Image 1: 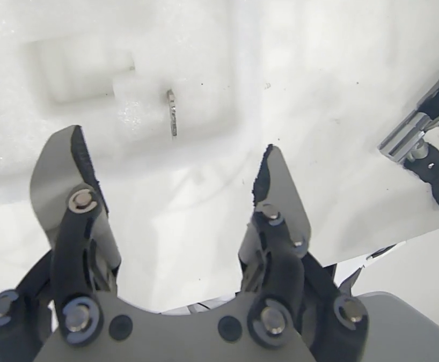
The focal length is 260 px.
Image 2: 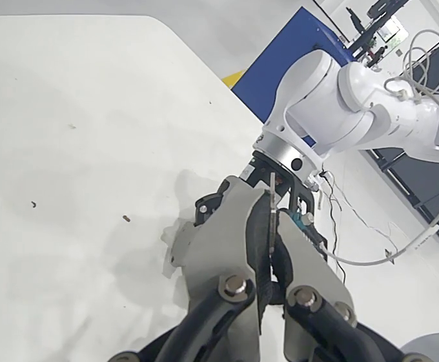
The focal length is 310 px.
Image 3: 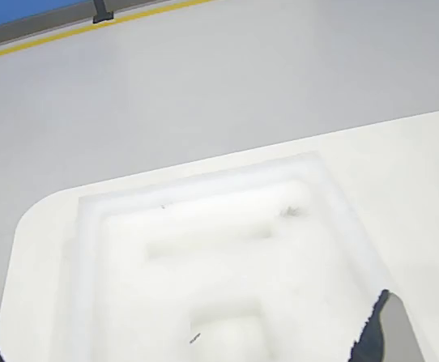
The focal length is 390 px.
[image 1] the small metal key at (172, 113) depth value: 18.6 cm
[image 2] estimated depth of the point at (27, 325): 24.9 cm
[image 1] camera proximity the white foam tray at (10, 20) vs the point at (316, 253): the white foam tray at (10, 20)
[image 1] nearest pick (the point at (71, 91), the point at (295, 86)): the point at (71, 91)
